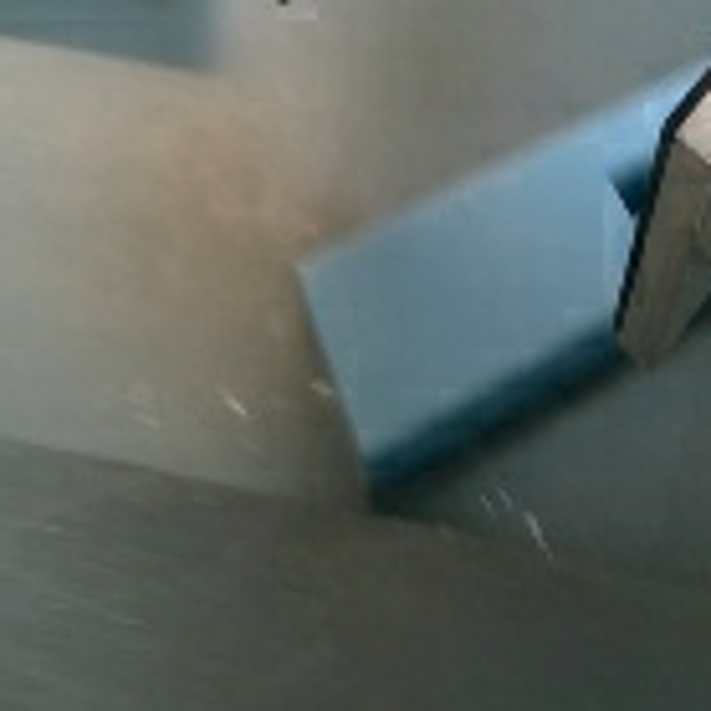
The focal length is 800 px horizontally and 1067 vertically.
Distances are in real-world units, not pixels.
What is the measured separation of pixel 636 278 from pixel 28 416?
13.4 centimetres

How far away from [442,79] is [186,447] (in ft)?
0.34

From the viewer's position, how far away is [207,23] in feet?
0.75

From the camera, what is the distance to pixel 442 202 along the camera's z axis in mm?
184

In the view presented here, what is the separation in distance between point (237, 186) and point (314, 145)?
0.02 metres

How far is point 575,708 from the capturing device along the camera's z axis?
0.12m

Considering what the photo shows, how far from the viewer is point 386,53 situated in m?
0.22

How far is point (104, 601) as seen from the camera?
13.1 cm

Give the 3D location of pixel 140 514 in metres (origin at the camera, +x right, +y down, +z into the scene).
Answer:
(-0.039, 0.022, 0.153)

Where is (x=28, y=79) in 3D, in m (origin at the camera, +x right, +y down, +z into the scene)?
(-0.089, -0.057, 0.222)

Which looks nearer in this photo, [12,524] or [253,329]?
[12,524]

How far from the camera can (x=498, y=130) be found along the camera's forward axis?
8.31 inches

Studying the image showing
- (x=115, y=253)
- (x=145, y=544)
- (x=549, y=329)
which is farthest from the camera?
(x=115, y=253)

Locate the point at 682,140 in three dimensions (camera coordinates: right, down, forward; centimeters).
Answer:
(4.2, -2.0, 9.7)

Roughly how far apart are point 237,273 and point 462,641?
0.09 m

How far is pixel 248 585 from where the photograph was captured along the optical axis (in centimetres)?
13.8

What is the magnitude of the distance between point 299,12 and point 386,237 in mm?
76

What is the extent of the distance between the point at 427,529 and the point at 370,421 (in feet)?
0.06

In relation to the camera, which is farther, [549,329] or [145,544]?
[549,329]

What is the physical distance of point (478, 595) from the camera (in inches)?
5.64

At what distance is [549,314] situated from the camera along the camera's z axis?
17.2 cm

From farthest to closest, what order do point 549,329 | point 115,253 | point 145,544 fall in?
1. point 115,253
2. point 549,329
3. point 145,544

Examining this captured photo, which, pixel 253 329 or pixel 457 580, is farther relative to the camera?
pixel 253 329
